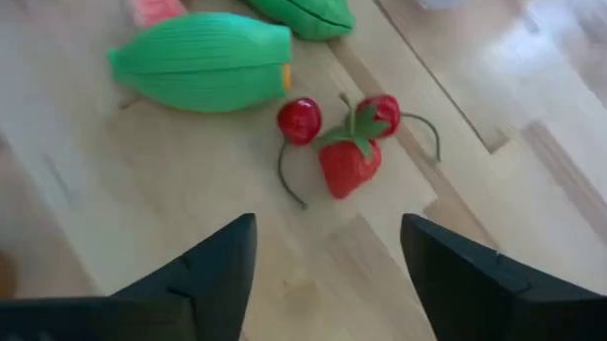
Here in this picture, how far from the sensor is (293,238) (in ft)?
0.57

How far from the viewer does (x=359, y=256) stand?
0.18 m

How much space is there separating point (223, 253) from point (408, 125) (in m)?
0.15

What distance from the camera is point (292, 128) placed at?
0.17 m

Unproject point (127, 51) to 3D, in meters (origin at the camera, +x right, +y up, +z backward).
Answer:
(-0.081, 0.055, -0.148)

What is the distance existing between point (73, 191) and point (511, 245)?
0.805 ft

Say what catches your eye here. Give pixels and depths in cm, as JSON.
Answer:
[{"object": "strawberry", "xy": [348, 164], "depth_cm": 16.6}]

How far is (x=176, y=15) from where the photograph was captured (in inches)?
6.68

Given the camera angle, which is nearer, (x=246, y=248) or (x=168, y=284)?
(x=168, y=284)

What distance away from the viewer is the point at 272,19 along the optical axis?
0.627 feet

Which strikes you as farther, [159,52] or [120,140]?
[120,140]

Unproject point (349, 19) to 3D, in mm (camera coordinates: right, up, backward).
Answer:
(26, 86, -183)

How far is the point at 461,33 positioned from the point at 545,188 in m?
0.11

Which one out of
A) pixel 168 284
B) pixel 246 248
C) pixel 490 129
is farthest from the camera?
pixel 490 129

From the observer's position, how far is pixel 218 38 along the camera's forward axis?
0.481 feet

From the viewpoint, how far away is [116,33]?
18.6 cm

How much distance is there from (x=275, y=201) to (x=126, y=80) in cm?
9.3

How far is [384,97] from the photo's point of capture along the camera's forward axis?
0.584 ft
